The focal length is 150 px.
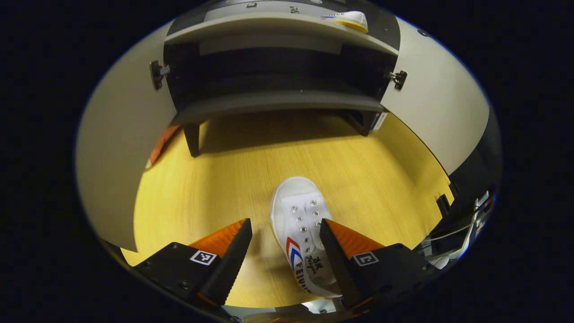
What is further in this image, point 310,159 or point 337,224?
point 310,159

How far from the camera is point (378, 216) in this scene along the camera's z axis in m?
0.23

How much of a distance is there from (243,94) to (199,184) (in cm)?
21.7

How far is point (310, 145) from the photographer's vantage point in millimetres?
337

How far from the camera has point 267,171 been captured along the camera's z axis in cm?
27.9

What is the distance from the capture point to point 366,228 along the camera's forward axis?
0.21m

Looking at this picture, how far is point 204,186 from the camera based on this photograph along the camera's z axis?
24.2 centimetres

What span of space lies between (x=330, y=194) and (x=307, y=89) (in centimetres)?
25.4

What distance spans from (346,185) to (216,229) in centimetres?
26.2

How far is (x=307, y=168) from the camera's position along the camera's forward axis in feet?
0.96

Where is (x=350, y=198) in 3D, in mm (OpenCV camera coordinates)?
(124, 77, 255)

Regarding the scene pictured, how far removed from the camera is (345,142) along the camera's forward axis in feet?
1.17

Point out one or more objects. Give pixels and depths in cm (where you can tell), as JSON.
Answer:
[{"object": "shoe cabinet", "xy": [273, 100], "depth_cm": 22.1}, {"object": "label", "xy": [379, 121], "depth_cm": 39.7}, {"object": "white shoe", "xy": [301, 224]}, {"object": "wooden floor", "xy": [215, 179], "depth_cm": 25.5}]

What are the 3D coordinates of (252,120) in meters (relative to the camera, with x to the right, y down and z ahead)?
(-0.099, -0.142, 0.383)

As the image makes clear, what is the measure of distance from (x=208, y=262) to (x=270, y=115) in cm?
41.8

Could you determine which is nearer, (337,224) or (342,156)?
(337,224)

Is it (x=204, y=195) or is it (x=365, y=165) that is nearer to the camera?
(x=204, y=195)

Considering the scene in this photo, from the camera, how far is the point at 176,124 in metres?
0.18
